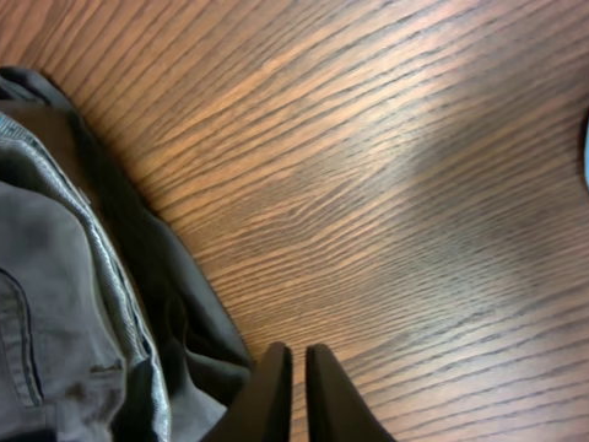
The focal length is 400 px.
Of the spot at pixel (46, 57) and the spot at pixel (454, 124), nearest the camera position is the spot at pixel (454, 124).
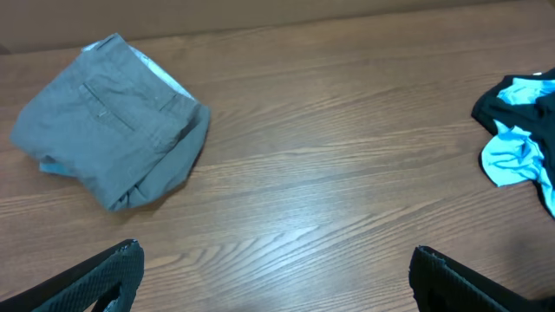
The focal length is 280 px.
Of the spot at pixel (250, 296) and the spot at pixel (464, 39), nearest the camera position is the spot at pixel (250, 296).
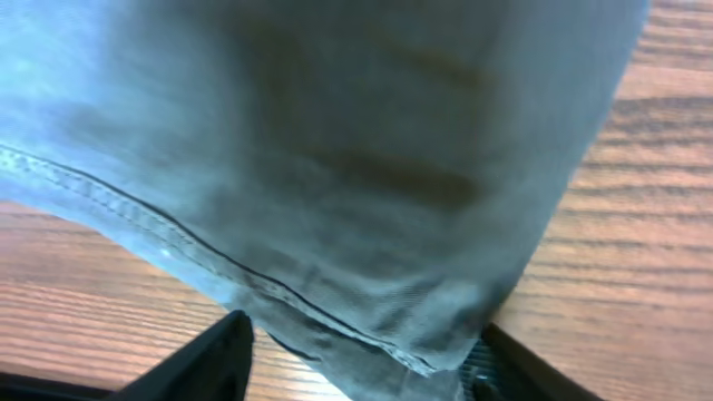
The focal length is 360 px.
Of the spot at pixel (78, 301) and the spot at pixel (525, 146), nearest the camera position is the spot at pixel (525, 146).
